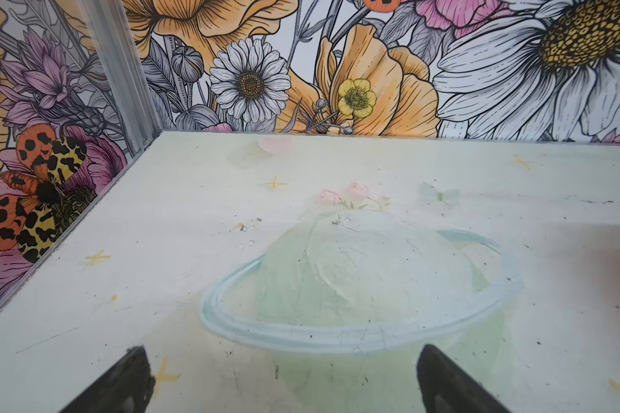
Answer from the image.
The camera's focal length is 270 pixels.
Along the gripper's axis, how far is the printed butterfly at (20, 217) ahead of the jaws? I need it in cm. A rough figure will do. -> I'd say 21 centimetres.
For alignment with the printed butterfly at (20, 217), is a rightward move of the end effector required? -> No.
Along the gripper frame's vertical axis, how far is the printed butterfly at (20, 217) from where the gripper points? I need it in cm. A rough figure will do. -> Move the gripper 5 centimetres down.
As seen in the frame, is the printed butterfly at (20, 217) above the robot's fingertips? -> Yes.
